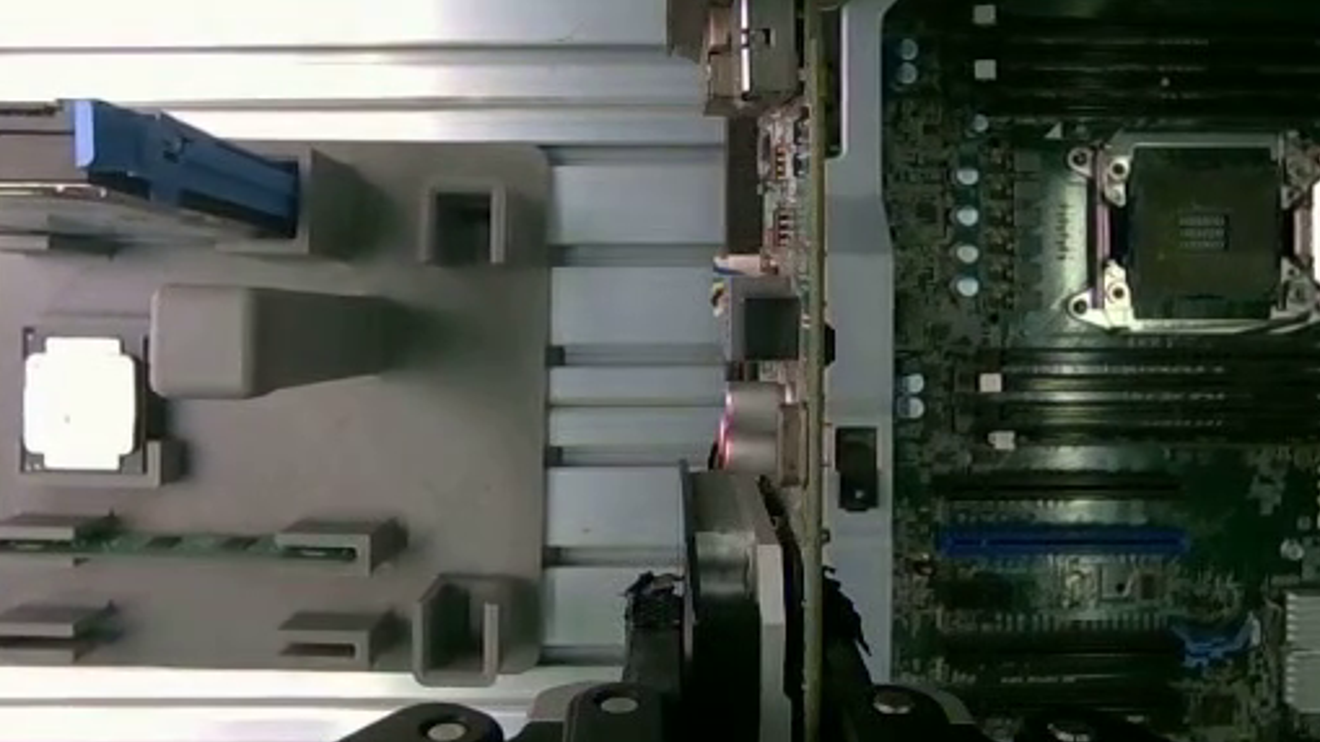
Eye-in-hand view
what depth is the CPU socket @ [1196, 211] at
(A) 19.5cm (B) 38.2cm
B
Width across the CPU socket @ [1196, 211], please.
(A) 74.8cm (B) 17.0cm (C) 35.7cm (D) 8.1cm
D
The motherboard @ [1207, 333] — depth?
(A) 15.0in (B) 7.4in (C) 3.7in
A
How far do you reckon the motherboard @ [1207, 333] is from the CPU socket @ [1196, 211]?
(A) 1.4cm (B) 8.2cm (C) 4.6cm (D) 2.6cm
C
